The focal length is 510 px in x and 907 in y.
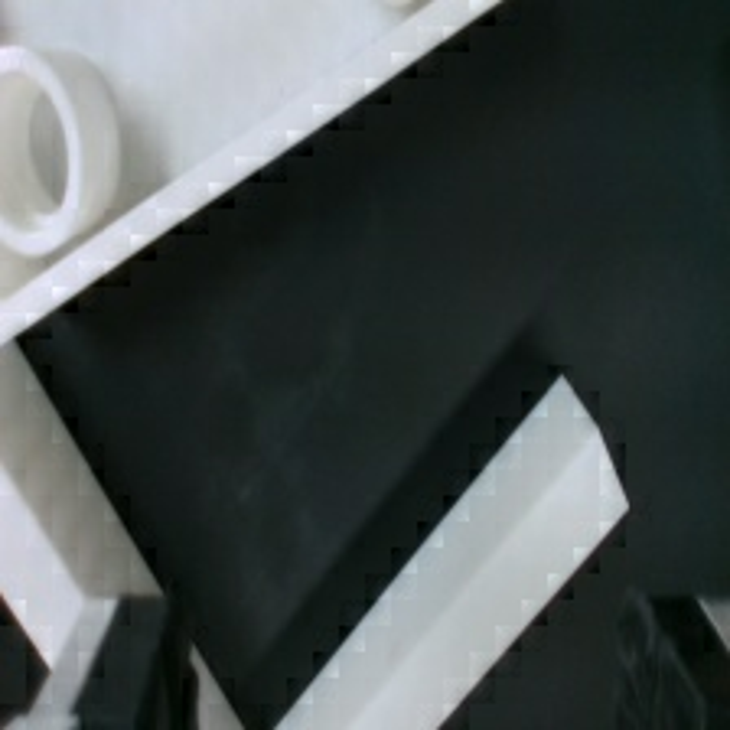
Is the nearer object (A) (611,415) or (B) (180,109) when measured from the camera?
(B) (180,109)

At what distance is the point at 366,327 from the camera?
0.619 feet

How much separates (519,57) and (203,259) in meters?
0.116

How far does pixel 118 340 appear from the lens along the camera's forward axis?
184mm

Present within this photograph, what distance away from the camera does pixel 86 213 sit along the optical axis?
0.157 metres

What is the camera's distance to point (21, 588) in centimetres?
16.4

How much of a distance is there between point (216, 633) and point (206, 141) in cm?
10.8

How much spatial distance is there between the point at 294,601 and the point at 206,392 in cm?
5.8

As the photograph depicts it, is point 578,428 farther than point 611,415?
No

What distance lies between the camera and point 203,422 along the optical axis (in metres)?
0.191

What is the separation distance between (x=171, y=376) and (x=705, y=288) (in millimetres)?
199

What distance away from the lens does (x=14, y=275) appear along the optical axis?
175 millimetres

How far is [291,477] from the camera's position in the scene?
0.197 m

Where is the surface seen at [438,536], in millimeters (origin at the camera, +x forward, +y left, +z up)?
(196, -26, -38)

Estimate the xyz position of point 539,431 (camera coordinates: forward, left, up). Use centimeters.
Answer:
(18.5, -6.1, -1.5)

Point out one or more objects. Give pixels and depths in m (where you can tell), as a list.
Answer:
- pale slanted slab (490, 539): 0.174 m
- white ring (34, 148)

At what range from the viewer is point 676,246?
0.623 feet

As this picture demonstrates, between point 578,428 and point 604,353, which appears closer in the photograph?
point 578,428
